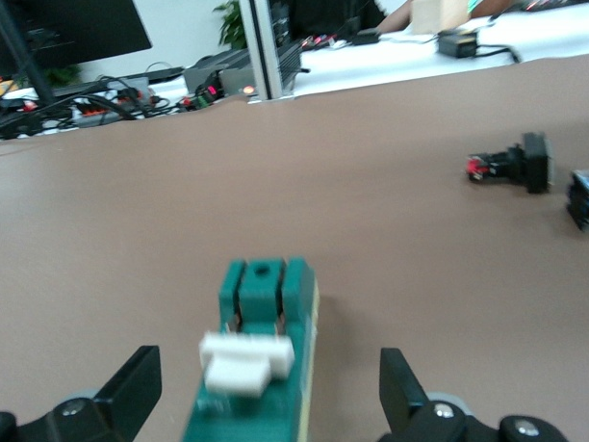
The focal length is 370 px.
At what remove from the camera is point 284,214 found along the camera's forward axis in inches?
13.04

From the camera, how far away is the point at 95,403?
11.0 cm

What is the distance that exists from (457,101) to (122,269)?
47.1 centimetres

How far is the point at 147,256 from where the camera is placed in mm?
307

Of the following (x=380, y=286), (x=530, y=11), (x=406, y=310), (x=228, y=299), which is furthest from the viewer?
(x=530, y=11)

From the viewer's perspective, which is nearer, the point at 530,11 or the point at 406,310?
the point at 406,310

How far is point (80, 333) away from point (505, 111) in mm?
500

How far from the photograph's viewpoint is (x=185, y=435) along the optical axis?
5.57 inches

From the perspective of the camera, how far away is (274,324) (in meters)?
0.18

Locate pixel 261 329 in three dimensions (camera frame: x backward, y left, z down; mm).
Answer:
(-176, 16, 52)

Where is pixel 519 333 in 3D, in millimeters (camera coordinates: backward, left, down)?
(-192, -117, 59)

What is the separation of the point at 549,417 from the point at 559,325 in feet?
0.18

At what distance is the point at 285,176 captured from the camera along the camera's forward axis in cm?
39.7

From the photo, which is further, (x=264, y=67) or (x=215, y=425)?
(x=264, y=67)

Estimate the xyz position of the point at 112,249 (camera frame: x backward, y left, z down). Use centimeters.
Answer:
(-32.6, 16.0, 2.5)

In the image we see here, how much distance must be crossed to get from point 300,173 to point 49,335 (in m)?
0.26

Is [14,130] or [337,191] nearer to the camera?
[337,191]

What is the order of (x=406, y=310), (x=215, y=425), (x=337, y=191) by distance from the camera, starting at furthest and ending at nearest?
(x=337, y=191), (x=406, y=310), (x=215, y=425)

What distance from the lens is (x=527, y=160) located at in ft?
0.94

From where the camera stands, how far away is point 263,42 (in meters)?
0.61

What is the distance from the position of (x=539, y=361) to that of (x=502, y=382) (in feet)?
0.08

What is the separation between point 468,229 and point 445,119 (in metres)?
0.24

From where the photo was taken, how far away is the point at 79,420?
3.94 inches
